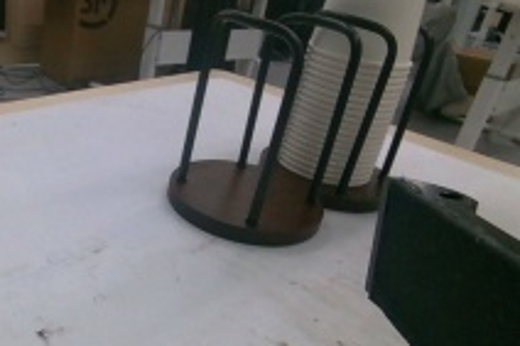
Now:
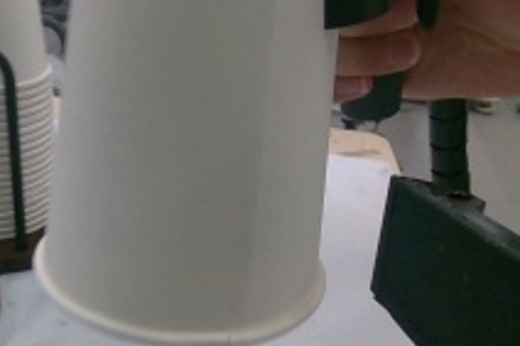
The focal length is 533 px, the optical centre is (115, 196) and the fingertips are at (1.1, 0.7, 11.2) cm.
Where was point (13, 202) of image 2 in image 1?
[349, 157]
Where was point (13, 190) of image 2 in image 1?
[353, 147]
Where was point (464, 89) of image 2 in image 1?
out of view
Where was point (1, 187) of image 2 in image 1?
[346, 142]
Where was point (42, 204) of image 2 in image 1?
[368, 167]
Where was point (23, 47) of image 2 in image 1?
[406, 37]
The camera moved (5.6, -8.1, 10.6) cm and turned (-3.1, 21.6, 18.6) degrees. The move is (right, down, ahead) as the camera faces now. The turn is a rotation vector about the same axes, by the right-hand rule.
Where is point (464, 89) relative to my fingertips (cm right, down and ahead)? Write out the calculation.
Match in image 1: out of view, so can't triangulate
Depth ≈ 22.1 cm
Right of the camera = (x - centre x) · depth / focal length = (464 - 115) · 22.1 / 533 = 14.5 cm
Down from the camera = (y - centre y) · depth / focal length = (89 - 196) · 22.1 / 533 = -4.4 cm
Offset = (right, down, depth) - fingertips = (14.5, -4.4, 22.1) - (1.1, 0.7, 11.2) = (13.4, -5.1, 10.9) cm
Is that point where the fingertips would close? no
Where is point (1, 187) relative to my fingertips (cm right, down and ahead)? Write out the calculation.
Match in image 1: (346, 142)
Lens distortion: small
Without the rotation = (346, 142) rotated by (3.1, -21.6, -18.6) degrees = (105, 83)
Parallax in x = 105 - 1 = 104 px
Pixels from centre = 105 - 115 = -10 px
Depth = (focal length · move right - pixels from centre · move ahead) / parallax = (533 · 5.6 - (-10) · 10.6) / 104 = (2984.8 - (-106)) / 104 = 3090.8 / 104 = 29.7 cm
Right of the camera = (x - centre x) · depth / focal length = (1 - 115) · 29.7 / 533 = -6.4 cm
Down from the camera = (y - centre y) · depth / focal length = (187 - 196) · 29.7 / 533 = -0.5 cm
Offset = (right, down, depth) - fingertips = (-6.4, -0.5, 29.7) - (1.1, 0.7, 11.2) = (-7.5, -1.2, 18.5) cm
Is that point where the fingertips would close? no
